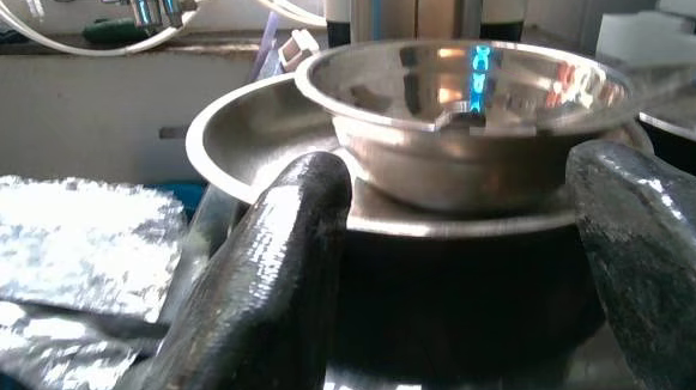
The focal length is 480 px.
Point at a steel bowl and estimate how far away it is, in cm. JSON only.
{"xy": [437, 114], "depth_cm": 23.3}
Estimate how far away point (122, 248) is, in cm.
15.0
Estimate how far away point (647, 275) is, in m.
0.068
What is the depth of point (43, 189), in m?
0.167
